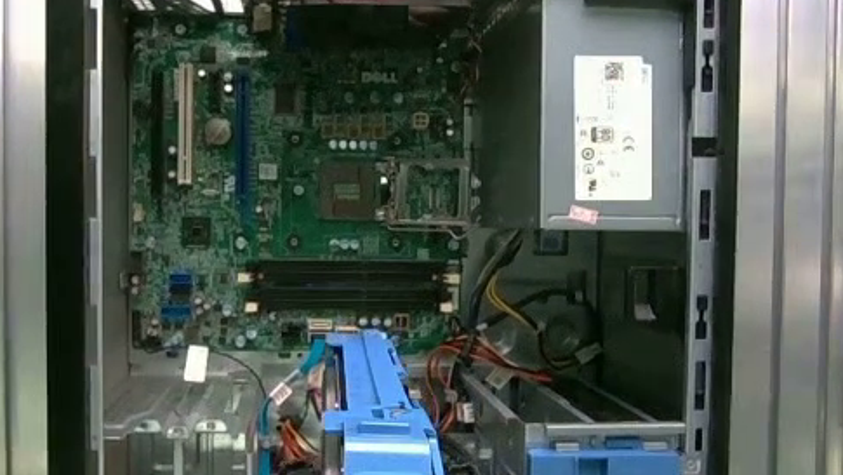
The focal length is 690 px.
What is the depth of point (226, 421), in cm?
38.8
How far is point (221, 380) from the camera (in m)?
0.49
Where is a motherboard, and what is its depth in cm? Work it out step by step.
Location: (303, 185)
Edges: (133, 178), (474, 181)
Size in the image = √((474 − 133)² + (181 − 178)²) = 341 px
True size ≈ 24.4 cm
Depth = focal length × true size / size in the image = 690 × 24.4 / 341 = 49.4 cm
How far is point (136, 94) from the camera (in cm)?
49.8
